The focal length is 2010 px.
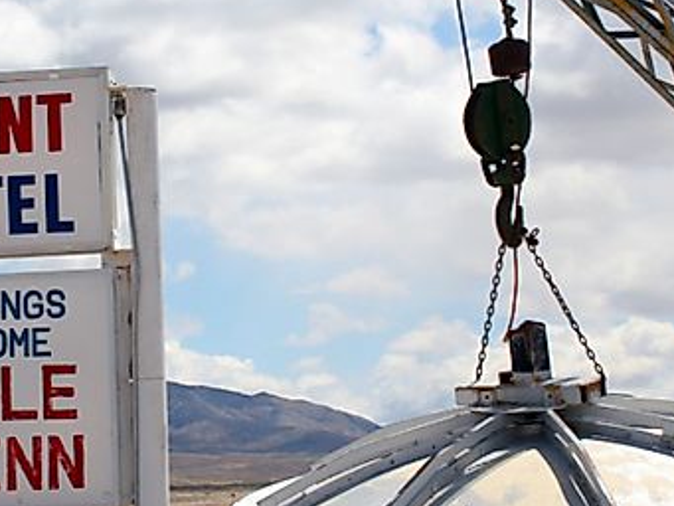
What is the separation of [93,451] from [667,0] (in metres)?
6.82

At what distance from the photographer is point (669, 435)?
473 inches

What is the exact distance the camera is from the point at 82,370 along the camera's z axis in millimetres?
14457

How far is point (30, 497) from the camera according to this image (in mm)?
14331

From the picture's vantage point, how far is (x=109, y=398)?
14.4 metres

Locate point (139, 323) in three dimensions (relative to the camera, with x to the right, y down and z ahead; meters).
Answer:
(-1.42, 0.51, 14.44)

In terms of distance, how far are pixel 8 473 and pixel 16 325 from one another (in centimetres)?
107

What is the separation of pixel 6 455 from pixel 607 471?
195 inches

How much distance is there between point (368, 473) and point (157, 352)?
265 centimetres

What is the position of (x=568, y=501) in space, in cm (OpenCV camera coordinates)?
(123, 133, 1084)

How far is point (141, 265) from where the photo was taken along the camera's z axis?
14.5 metres

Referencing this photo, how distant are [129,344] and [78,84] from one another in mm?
1952

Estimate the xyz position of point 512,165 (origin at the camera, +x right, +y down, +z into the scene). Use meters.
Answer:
(1.14, -0.57, 13.24)

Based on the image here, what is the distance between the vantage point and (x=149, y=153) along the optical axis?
14.7m

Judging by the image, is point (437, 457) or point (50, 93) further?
point (50, 93)

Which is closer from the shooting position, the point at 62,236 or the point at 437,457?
the point at 437,457

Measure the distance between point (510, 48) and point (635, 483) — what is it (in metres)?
3.71

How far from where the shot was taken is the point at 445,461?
11611mm

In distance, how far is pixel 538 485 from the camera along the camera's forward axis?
11.1 m

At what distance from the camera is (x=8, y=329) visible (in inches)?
569
